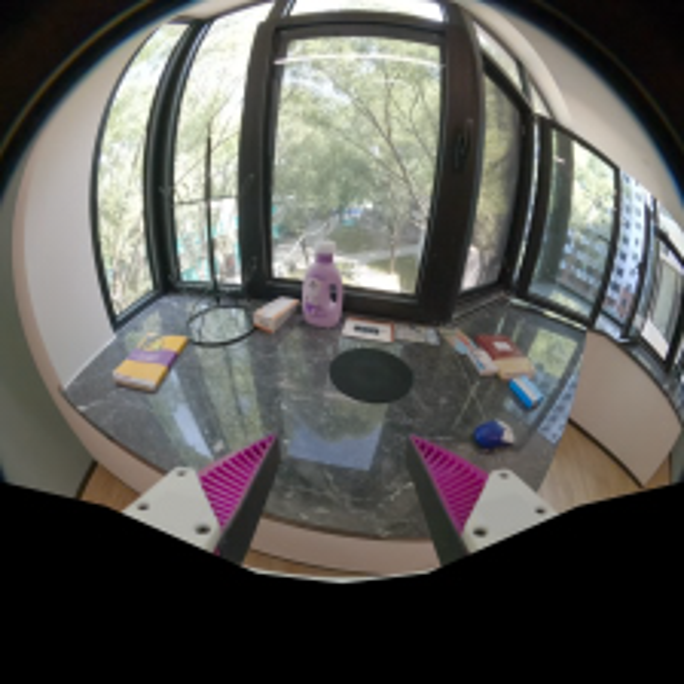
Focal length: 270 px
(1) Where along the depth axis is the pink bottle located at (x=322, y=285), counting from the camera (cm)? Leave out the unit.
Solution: 79.0
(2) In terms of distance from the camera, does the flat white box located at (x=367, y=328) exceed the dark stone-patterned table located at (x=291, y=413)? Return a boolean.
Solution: True
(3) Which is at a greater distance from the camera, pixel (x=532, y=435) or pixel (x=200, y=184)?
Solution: pixel (x=200, y=184)
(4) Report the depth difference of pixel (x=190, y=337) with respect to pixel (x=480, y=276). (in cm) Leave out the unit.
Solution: -35.6
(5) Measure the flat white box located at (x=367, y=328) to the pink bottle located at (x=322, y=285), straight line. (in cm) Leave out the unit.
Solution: 21.2
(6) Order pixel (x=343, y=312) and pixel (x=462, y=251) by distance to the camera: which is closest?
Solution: pixel (x=462, y=251)
